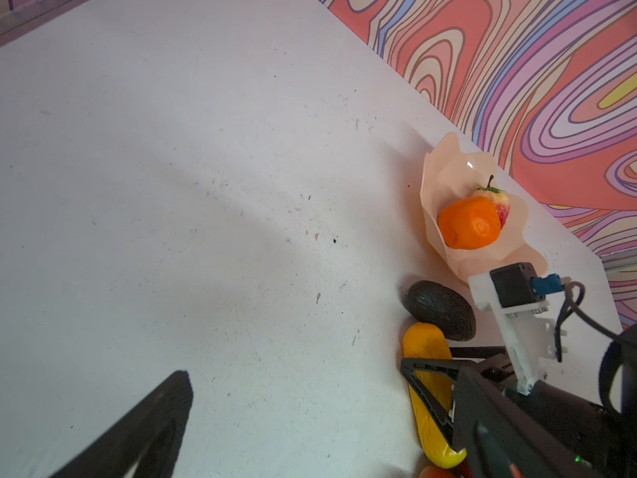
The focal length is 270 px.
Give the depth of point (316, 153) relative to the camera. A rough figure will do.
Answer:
34 centimeters
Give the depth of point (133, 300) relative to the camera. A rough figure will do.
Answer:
20 centimeters
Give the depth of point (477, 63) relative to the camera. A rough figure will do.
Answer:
52 centimeters
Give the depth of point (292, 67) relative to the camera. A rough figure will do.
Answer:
38 centimeters
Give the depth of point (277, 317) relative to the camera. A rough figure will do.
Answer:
25 centimeters
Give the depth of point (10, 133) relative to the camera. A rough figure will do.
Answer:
20 centimeters
